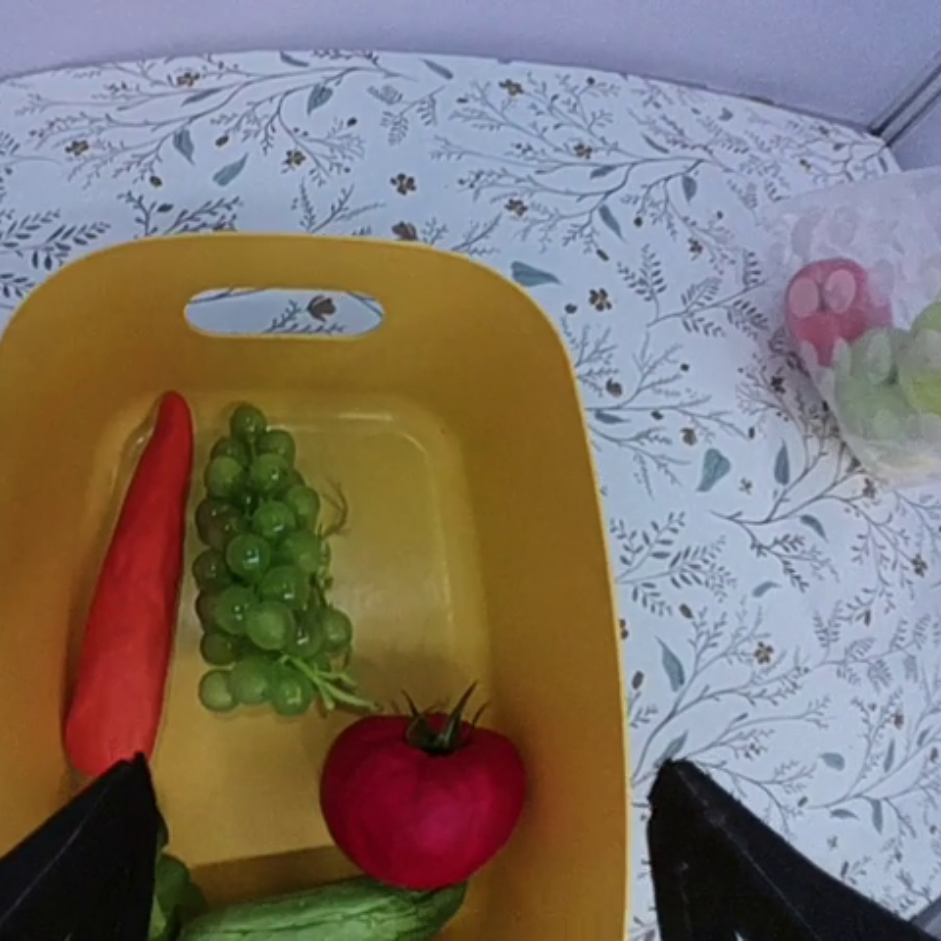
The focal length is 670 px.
When the gripper slides sideways to push the orange carrot at (134, 598), which side of the gripper trails, left or right, from the camera's view?

Right.

If the arm picks up objects in order from the left of the image to the right, which does it grab first, the green cucumber at (318, 914) or the orange carrot at (134, 598)?

The orange carrot.

Measured horizontally, which side edge of the photo is a longer distance from the green cucumber at (318, 914): left or right?

Right.

